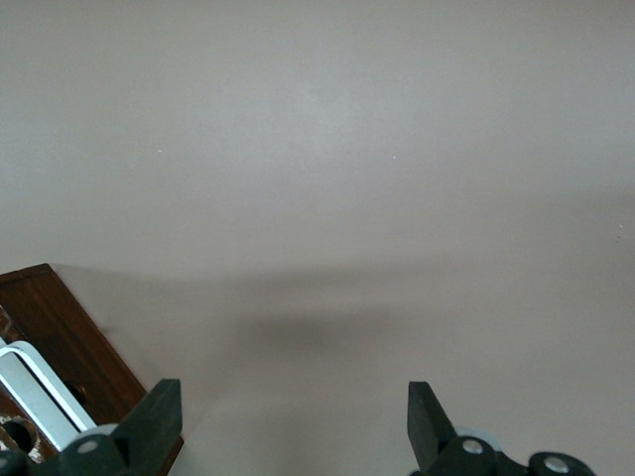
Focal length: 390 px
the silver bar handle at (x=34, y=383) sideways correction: 309 millimeters left
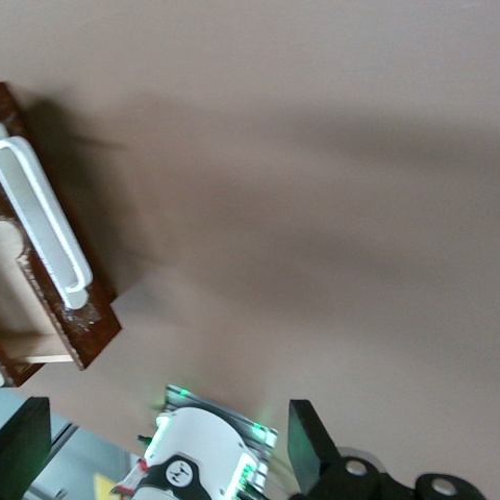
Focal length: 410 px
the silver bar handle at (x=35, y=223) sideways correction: 153 millimeters left
